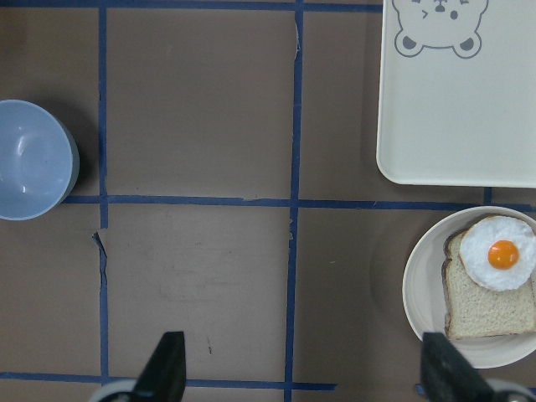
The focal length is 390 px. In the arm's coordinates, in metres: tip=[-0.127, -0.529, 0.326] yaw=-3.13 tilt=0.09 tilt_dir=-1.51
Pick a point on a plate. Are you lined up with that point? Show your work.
Plate: pixel (425, 306)
Spot straight below the gripper: (283, 240)
Error right in the picture ≈ 0.175 m
Error up in the picture ≈ -0.085 m
Picture right, in the arm's axes = (cos(yaw), sin(yaw)) = (cos(-3.13), sin(-3.13)) = (-1.000, -0.012)
Picture up, in the arm's axes = (-sin(yaw), cos(yaw)) = (0.012, -1.000)
Move = error right * picture right + error up * picture up = 0.175 * (-1.000, -0.012) + (-0.085) * (0.012, -1.000) = (-0.176, 0.083) m
New position = tip + move = (-0.127, -0.529) + (-0.176, 0.083) = (-0.303, -0.446) m
Distance to move = sqrt((-0.176)^2 + 0.083^2) = 0.195 m
Lined up (within 0.02 m)? 0.195 >= 0.02, so no
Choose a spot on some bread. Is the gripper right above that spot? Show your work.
Bread: pixel (479, 311)
Spot straight below the gripper: (283, 240)
Error right in the picture ≈ 0.236 m
Error up in the picture ≈ -0.090 m
Picture right, in the arm's axes = (cos(yaw), sin(yaw)) = (cos(-3.13), sin(-3.13)) = (-1.000, -0.012)
Picture up, in the arm's axes = (-sin(yaw), cos(yaw)) = (0.012, -1.000)
Move = error right * picture right + error up * picture up = 0.236 * (-1.000, -0.012) + (-0.090) * (0.012, -1.000) = (-0.237, 0.087) m
New position = tip + move = (-0.127, -0.529) + (-0.237, 0.087) = (-0.364, -0.442) m
Distance to move = sqrt((-0.237)^2 + 0.087^2) = 0.252 m
Lined up (within 0.02 m)? 0.252 >= 0.02, so no
